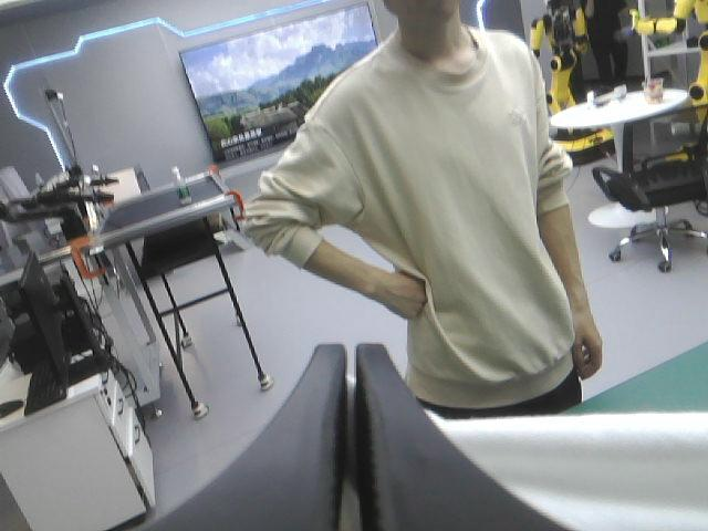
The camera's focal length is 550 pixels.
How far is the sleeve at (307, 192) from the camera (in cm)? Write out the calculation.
Physical size ≈ 21.8 cm
Edges: (256, 244), (345, 156)
Apparent size = √((345 − 256)² + (244 − 156)²) = 125 px
Depth = focal length × physical size ÷ apparent size = 550 × 21.8 ÷ 125 = 95.9 cm
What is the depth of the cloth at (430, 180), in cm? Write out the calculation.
Physical size ≈ 58.9 cm
Edges: (330, 86), (570, 313)
Apparent size = √((570 − 330)² + (313 − 86)²) = 330 px
Depth = focal length × physical size ÷ apparent size = 550 × 58.9 ÷ 330 = 98.2 cm
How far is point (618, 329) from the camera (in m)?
2.398
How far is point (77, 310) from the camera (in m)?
2.369
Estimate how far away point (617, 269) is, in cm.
288.0
